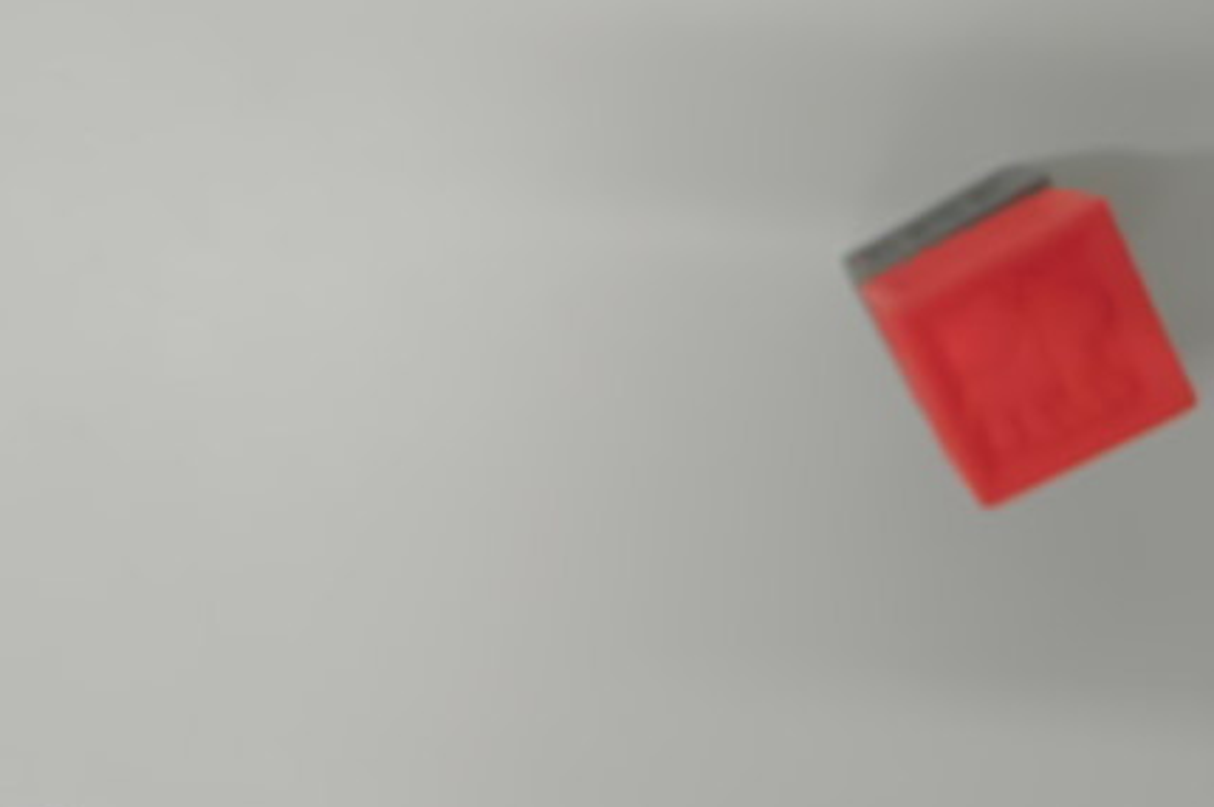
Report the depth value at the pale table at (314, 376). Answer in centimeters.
44.2 centimeters, roughly.
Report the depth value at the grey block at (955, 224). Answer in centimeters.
37.7 centimeters, roughly.
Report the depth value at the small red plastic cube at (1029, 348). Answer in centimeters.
33.2 centimeters, roughly.
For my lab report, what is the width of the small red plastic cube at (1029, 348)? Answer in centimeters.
Close to 6.0 centimeters.
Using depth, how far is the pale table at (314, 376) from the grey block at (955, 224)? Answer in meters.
About 0.205 meters.
